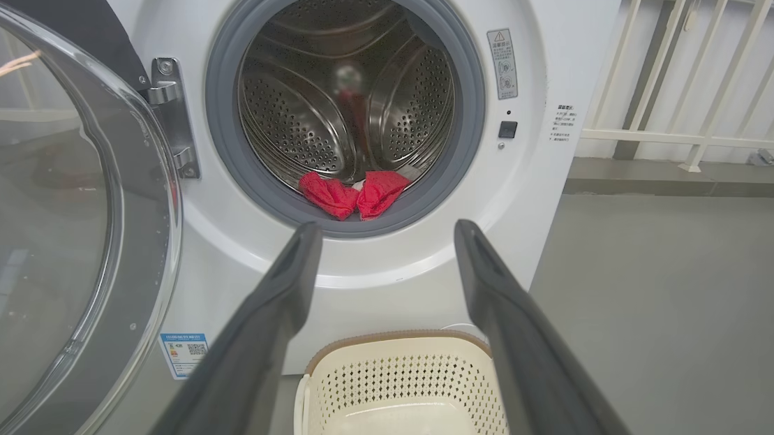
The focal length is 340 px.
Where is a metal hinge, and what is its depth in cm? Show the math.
Position in the image: (165, 91)
Edge pixels: (158, 58), (181, 177)
Size in the image = √((181 - 158)² + (177 - 58)²) = 121 px
Physical size ≈ 13.7 cm
Distance from the camera = focal length · physical size / size in the image = 340 · 13.7 / 121 = 38.5 cm
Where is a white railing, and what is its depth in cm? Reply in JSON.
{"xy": [760, 116], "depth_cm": 147.9}
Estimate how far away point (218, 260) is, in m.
0.467
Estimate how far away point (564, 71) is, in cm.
39.9
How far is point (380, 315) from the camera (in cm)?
54.9
